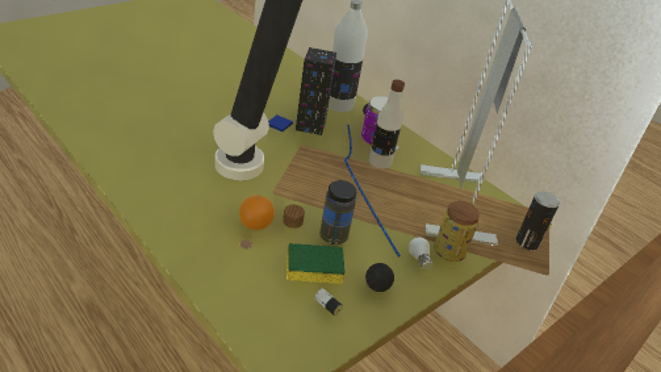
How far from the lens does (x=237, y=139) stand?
136.9cm

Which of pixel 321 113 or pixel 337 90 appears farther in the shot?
pixel 337 90

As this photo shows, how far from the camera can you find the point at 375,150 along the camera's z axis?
1.535 metres

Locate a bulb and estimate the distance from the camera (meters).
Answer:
(421,253), 1.284 meters

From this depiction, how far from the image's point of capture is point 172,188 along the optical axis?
1.384 meters

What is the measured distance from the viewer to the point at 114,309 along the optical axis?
2127mm

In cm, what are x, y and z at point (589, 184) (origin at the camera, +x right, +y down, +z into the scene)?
(69.8, -0.5, 168.2)

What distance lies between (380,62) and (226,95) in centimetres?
62.8

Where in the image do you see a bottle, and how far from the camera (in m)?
(388, 128), 1.481 m

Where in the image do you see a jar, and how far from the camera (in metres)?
[338, 212], 1.253 metres

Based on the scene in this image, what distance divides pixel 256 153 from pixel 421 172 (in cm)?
41.6

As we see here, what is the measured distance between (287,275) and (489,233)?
1.619ft

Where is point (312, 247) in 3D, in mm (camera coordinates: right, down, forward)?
(-38, 125, 1251)

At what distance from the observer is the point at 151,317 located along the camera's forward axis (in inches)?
83.61

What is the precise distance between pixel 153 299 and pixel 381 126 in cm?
116.7

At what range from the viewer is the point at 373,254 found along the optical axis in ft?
4.299

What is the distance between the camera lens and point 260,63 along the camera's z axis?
124.8 cm

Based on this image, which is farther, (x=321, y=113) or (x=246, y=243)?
(x=321, y=113)

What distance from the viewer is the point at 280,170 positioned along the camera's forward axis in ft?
4.900

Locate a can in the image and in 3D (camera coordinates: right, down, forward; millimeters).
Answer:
(538, 220), at (444, 72, 1334)

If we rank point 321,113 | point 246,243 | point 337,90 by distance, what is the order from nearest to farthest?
1. point 246,243
2. point 321,113
3. point 337,90
